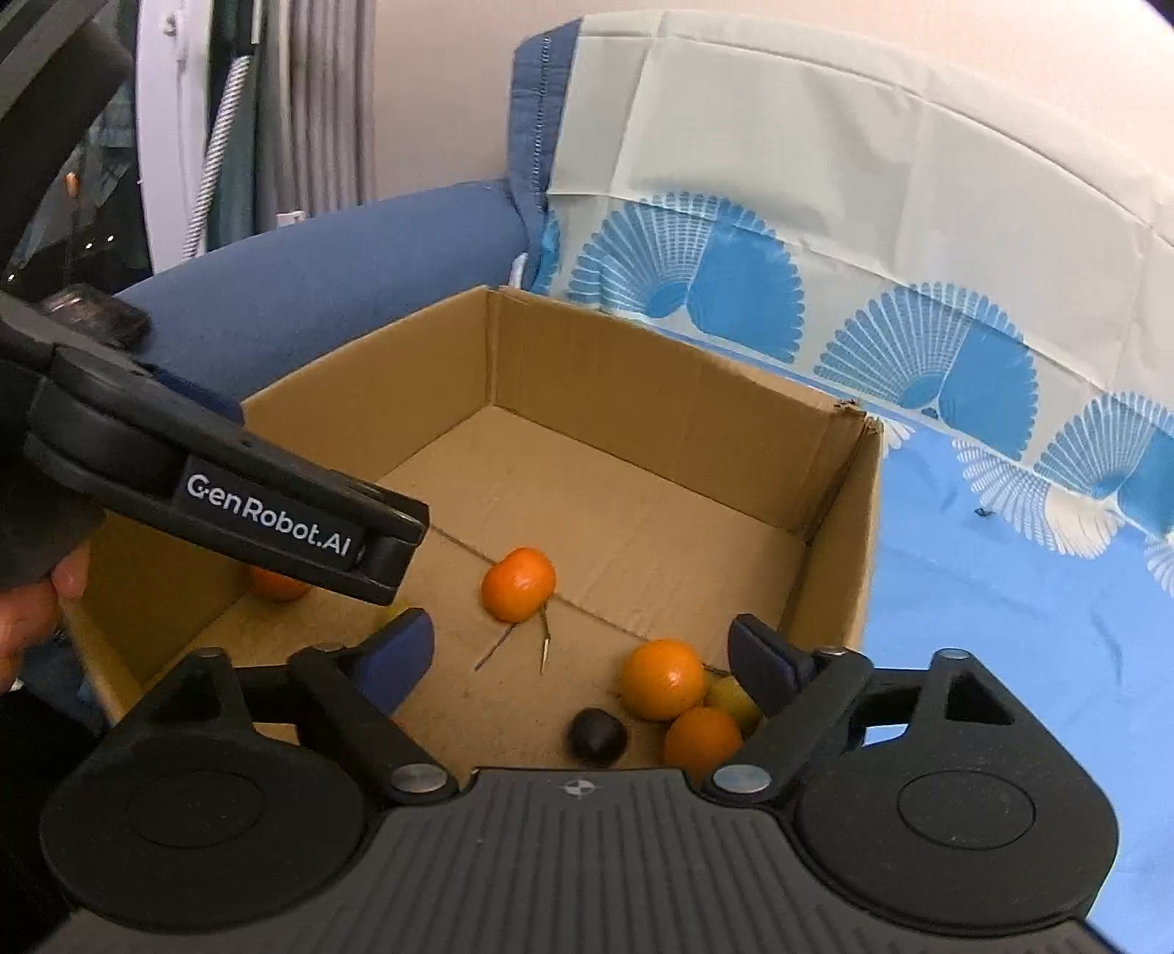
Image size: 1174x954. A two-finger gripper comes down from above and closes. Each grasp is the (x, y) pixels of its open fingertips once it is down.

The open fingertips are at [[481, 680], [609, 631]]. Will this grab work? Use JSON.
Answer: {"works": false, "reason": "misses"}

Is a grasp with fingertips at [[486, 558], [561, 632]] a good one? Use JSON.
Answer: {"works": true}

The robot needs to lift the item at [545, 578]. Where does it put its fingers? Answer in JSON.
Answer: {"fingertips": [[462, 593], [573, 601]]}

